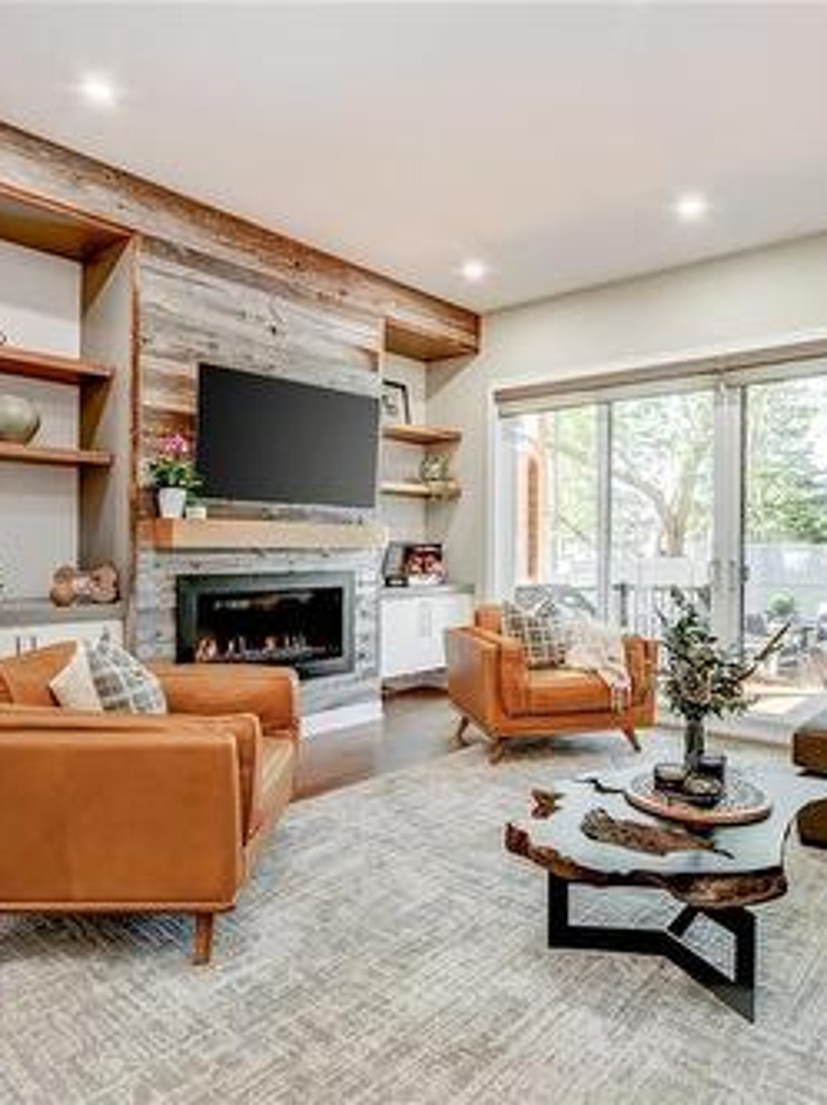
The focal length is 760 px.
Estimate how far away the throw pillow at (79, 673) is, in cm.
230.1
